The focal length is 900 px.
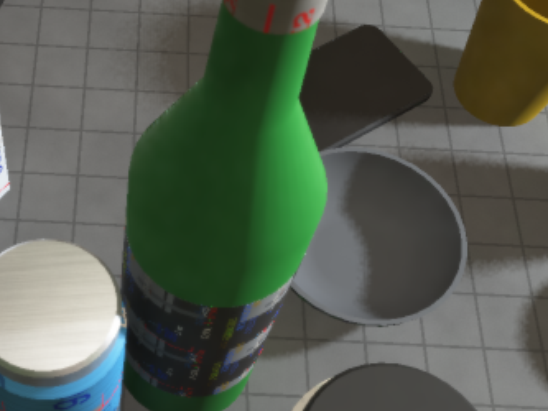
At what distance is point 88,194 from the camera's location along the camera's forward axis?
0.544 metres

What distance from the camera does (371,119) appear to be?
600 mm

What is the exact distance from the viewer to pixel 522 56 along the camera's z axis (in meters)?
0.559

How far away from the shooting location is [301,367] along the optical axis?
0.512m

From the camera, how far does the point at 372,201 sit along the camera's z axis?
0.567 metres

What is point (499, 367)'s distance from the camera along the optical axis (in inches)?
21.03

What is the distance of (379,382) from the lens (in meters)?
0.375

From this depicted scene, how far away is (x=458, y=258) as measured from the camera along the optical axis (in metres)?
0.530

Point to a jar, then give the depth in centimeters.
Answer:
(50, 354), 33.0 centimeters
